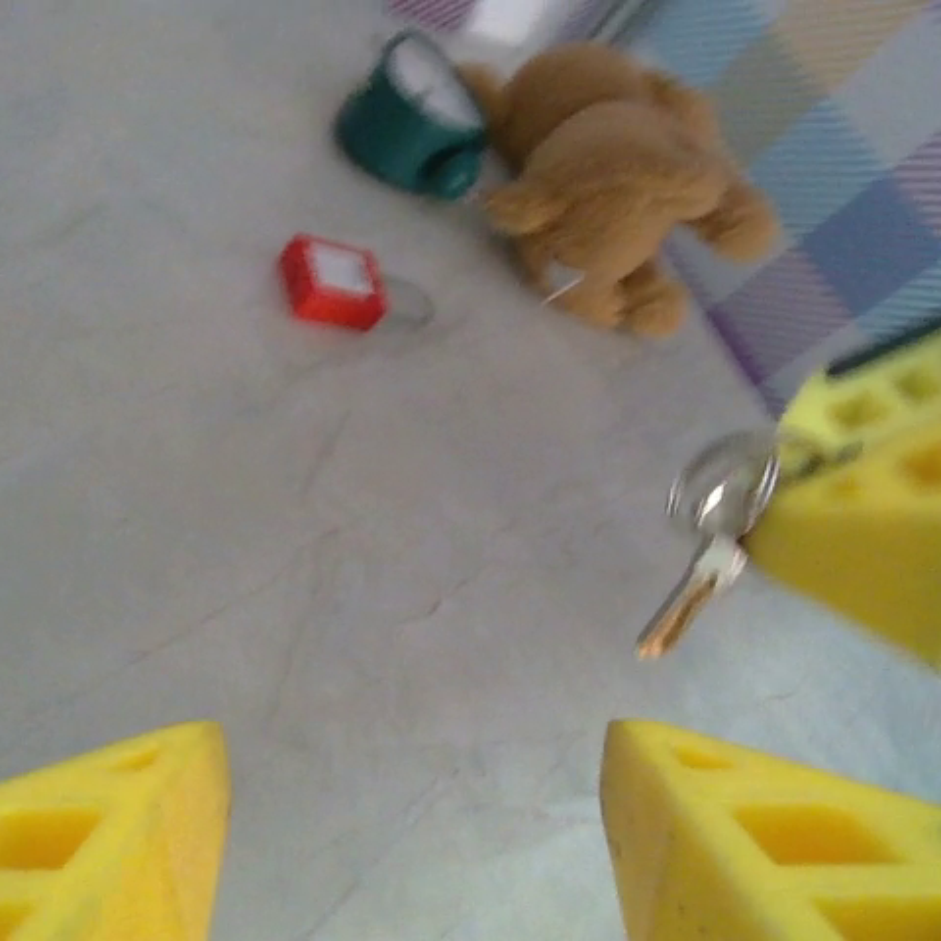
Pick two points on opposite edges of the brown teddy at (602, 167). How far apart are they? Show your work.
Actual size ≈ 21.5 cm
Endpoints: (534, 57), (685, 303)
Size in the image = √((685 − 534)² + (303 − 57)²) = 289 px
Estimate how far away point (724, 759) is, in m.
0.078
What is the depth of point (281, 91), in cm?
46.8
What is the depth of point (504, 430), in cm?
42.2
